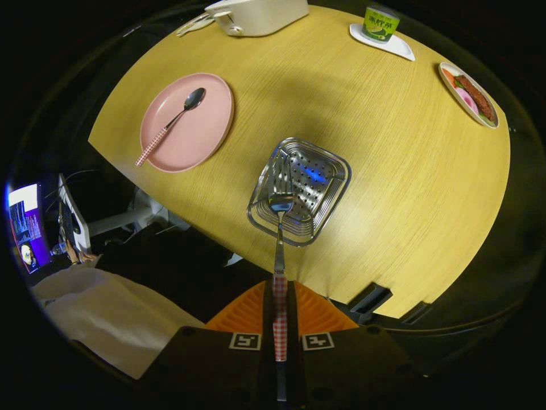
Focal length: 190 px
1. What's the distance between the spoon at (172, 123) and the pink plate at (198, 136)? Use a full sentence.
Taking depth into account, the spoon at (172, 123) and the pink plate at (198, 136) are 6.9 centimeters apart.
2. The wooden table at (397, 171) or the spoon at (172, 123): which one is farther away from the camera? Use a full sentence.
In this photo, of the wooden table at (397, 171) and the spoon at (172, 123), the more distant one is the spoon.
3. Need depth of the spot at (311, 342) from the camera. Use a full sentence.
From the viewpoint of this photo, the spot at (311, 342) is 5.7 centimeters away.
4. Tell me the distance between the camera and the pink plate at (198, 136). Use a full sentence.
The picture puts the pink plate at (198, 136) at a depth of 27.0 centimeters.
